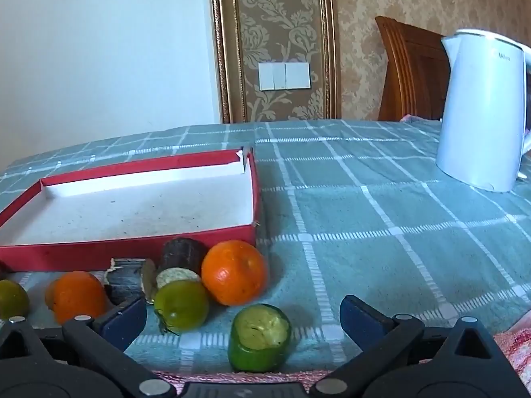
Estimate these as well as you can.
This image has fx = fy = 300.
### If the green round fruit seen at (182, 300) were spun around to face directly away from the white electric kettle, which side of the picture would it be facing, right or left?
Left.

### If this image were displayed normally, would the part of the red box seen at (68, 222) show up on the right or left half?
Left.

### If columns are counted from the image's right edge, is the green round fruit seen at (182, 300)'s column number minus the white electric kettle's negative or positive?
Positive.

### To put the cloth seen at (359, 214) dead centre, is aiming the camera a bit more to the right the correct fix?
Yes.

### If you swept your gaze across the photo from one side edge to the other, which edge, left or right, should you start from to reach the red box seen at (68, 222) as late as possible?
Right.

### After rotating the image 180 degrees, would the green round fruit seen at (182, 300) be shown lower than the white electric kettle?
No.

